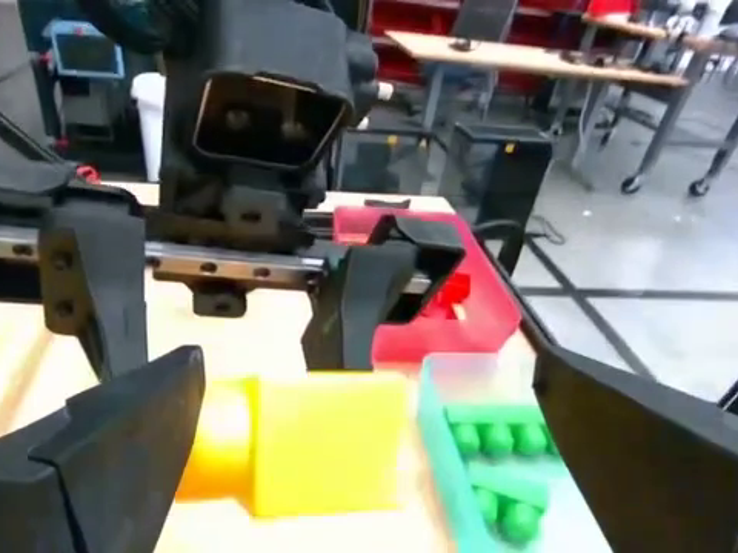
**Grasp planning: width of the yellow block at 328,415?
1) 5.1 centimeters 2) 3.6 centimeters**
2)

